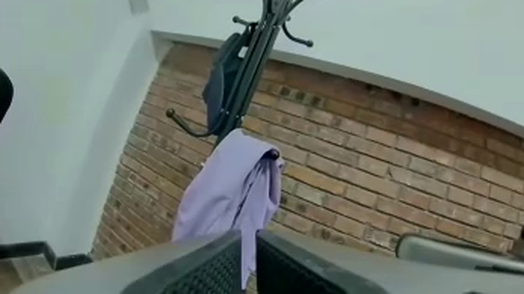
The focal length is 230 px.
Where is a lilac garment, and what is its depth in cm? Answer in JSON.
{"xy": [231, 192], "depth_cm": 38.7}
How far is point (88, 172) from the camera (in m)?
1.009
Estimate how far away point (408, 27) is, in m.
0.675
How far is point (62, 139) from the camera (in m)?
0.947
